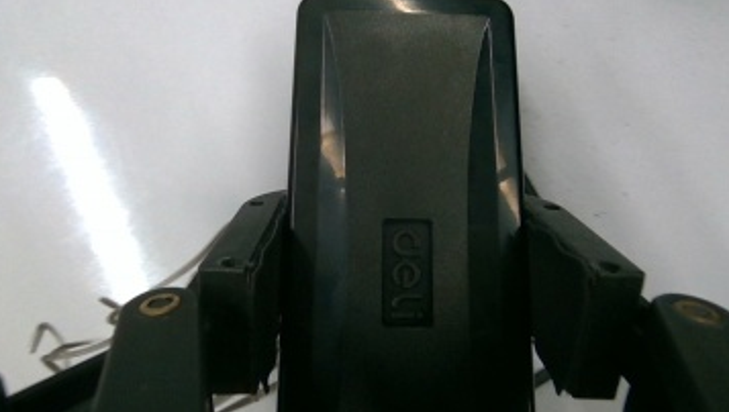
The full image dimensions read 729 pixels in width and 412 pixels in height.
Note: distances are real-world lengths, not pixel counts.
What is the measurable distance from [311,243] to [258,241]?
1.2 cm

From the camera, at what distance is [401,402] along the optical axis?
0.250ft

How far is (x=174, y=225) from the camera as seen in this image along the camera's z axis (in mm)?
115

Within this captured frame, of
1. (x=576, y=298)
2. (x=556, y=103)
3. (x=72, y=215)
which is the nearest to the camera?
(x=576, y=298)

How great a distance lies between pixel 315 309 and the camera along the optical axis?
79mm

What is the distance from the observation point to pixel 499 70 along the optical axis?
0.086m

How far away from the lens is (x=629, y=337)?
2.61 inches

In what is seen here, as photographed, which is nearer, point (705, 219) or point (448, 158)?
point (448, 158)

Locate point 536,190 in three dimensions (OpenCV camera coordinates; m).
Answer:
(0.049, -0.004, 0.127)

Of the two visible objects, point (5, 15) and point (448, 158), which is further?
point (5, 15)

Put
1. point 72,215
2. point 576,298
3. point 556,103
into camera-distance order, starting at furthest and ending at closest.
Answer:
point 556,103, point 72,215, point 576,298

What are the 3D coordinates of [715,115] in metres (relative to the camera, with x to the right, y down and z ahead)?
(0.108, -0.028, 0.138)

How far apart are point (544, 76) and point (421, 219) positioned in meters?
0.081

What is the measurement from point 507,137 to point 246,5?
88 mm

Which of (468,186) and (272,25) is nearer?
(468,186)

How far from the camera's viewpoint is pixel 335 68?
0.085 metres

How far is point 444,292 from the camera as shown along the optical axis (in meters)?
0.079

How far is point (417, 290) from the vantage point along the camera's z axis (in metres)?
0.079

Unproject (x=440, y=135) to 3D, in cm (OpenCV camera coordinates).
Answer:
(1.4, -1.3, 8.4)

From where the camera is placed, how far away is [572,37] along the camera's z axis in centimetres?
13.8

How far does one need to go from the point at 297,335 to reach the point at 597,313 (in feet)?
0.157

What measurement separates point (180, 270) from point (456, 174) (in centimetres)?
7.4
